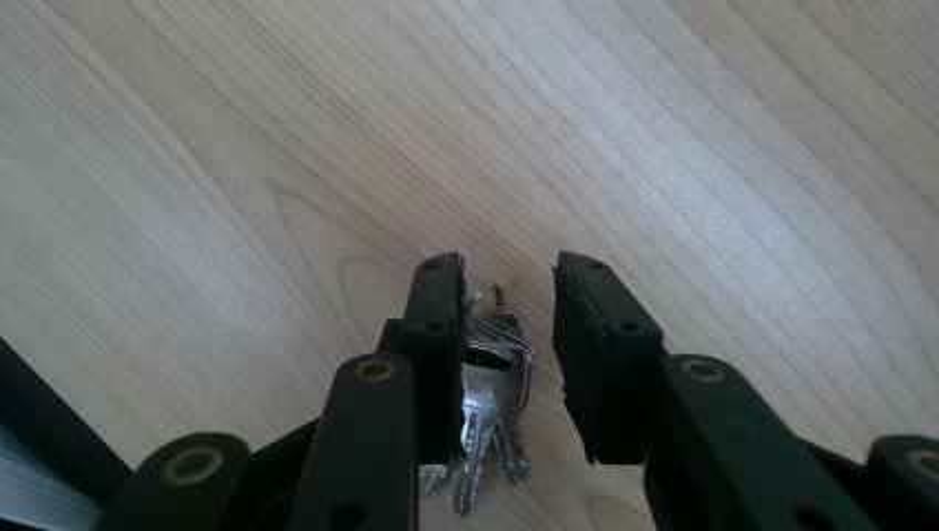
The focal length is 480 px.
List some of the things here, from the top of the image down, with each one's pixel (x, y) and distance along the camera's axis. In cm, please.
1. silver metal key: [492, 379], 12.8 cm
2. silver metal key: [517, 467], 13.5 cm

